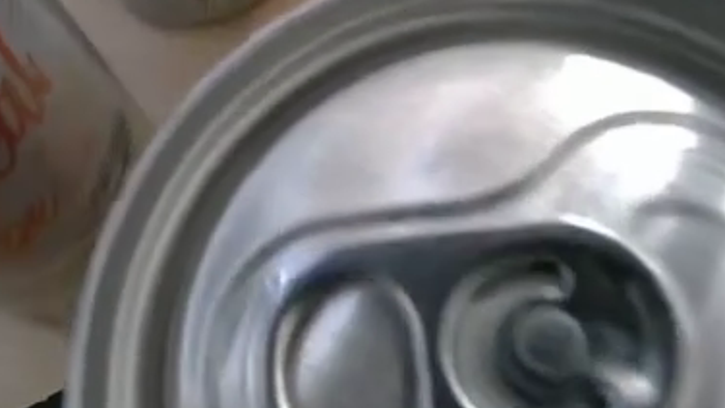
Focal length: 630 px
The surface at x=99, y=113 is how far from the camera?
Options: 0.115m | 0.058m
0.115m
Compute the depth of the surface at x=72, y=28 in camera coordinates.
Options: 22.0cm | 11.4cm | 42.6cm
11.4cm
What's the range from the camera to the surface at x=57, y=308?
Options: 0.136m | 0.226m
0.136m
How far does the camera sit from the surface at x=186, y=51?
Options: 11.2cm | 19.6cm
19.6cm
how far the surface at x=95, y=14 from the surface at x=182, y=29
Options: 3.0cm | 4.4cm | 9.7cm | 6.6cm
3.0cm
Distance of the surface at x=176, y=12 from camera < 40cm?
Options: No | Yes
Yes
